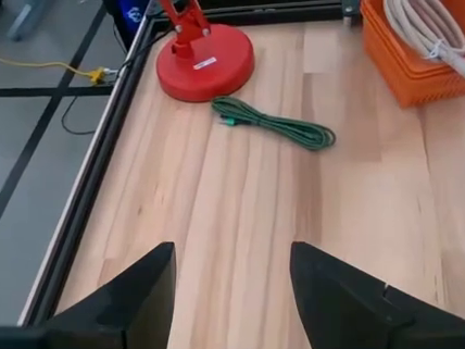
[request] Which way must you shift to be aligned with the orange basket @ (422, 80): left or right? Answer in a sentence.
[reply] In the photo, the orange basket is found to the right of the gripper.
[request] What's the image-vertical offset of the orange basket from the gripper's line in the wrist camera? Answer in a sentence.
[reply] In the wrist view, the vertical jog that puts the tool tip in line with the orange basket is 46mm up.
[request] So how far away from us is the orange basket in this picture? Answer in a sentence.
[reply] From the lens, the orange basket is about 384mm away.
